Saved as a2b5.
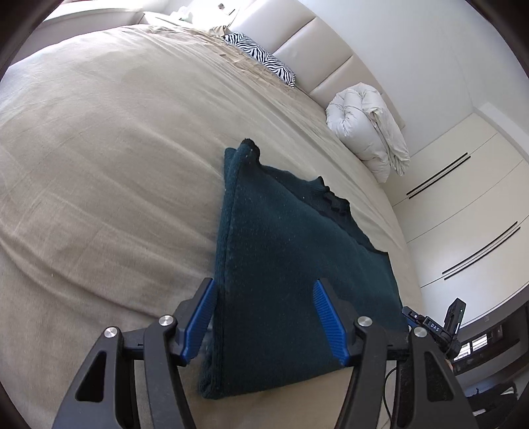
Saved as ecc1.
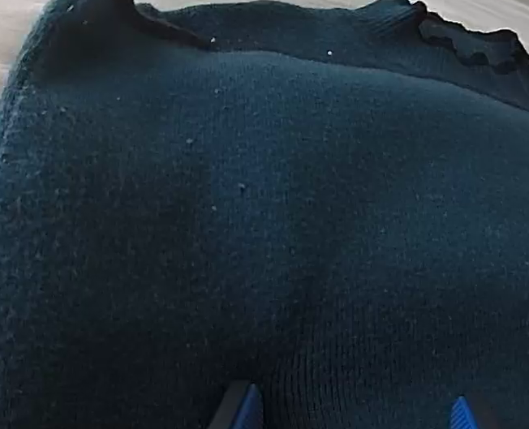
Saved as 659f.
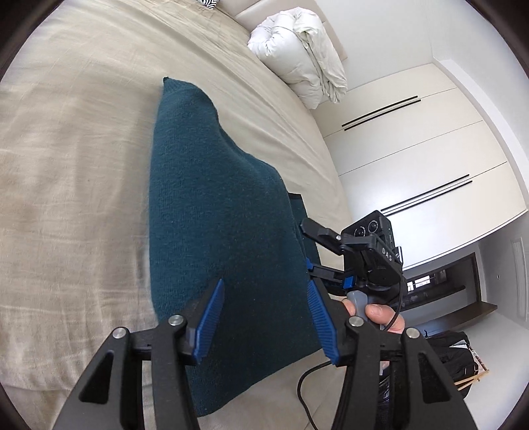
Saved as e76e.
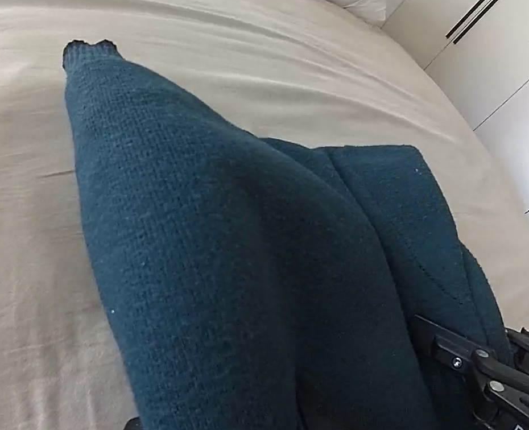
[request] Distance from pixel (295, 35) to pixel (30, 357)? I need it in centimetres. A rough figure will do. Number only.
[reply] 60
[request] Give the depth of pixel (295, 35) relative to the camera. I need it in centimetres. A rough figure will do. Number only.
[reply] 55
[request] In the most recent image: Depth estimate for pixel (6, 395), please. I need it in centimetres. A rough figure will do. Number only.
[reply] 10
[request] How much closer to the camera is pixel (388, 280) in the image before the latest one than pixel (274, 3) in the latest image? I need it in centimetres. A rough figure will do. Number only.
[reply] 46
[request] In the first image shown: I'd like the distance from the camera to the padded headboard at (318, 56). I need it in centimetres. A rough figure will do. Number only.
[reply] 115
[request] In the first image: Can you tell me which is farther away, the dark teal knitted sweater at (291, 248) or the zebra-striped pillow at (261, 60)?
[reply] zebra-striped pillow
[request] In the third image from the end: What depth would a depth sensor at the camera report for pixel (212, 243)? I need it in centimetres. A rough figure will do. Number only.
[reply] 12
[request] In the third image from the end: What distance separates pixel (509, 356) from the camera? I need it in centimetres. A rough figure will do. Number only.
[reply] 12
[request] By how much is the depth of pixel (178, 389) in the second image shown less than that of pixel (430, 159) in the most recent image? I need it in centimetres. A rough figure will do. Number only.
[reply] 39
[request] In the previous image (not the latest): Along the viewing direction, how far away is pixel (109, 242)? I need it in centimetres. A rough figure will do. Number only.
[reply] 10
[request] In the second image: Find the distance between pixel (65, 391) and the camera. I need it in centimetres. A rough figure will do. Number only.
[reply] 9
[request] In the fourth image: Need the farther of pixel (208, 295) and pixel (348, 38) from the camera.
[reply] pixel (348, 38)
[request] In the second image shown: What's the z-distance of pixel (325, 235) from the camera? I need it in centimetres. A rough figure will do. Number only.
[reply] 13
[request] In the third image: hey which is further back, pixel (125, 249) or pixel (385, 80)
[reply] pixel (385, 80)
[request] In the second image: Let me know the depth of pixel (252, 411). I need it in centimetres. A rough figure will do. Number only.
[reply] 10
